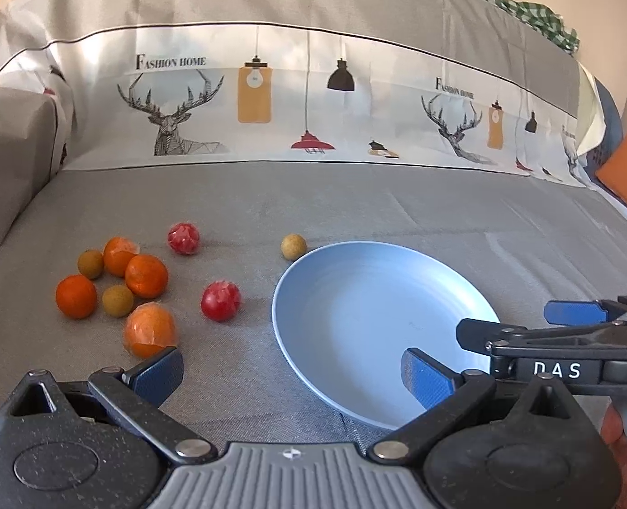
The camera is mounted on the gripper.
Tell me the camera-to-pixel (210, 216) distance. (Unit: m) About 0.372 metres
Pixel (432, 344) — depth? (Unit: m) About 0.266 metres
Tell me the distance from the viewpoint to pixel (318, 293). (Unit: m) About 0.288 metres
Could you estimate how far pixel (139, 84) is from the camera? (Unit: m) About 0.477 metres
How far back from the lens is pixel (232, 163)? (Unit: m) About 0.489 metres
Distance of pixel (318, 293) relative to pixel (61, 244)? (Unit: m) About 0.273 metres
